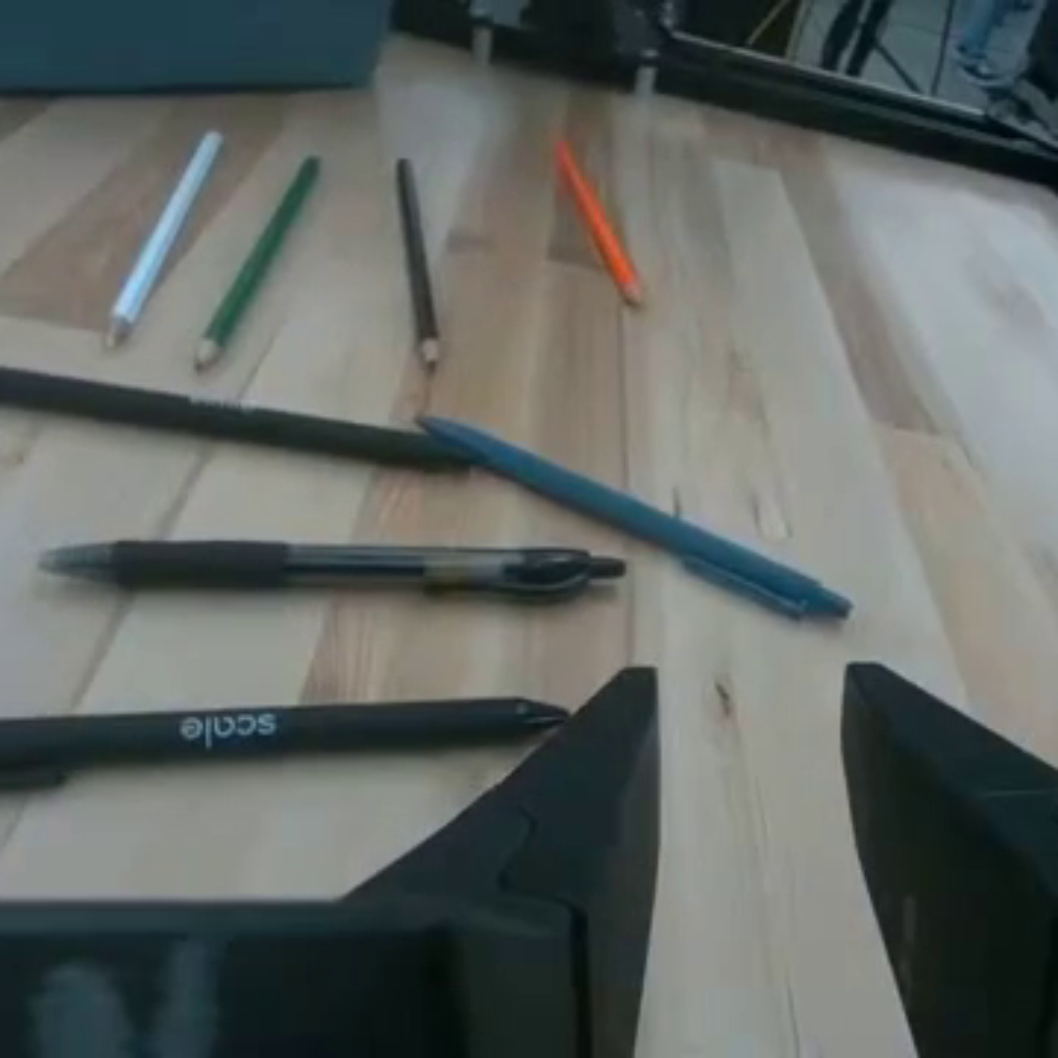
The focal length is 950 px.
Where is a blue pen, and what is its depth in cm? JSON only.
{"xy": [721, 559], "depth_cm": 28.1}
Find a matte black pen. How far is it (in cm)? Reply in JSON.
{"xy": [139, 562], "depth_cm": 22.5}
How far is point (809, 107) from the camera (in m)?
0.666
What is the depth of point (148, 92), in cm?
44.5
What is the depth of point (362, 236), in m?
0.390
